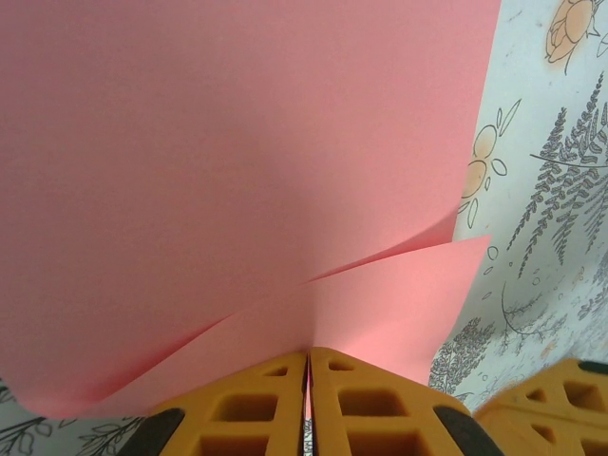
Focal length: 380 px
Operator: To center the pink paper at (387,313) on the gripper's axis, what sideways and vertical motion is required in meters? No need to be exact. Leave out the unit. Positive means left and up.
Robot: (-0.02, 0.01)
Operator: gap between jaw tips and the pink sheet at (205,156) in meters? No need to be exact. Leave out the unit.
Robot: 0.06
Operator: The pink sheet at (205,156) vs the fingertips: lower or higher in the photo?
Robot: higher
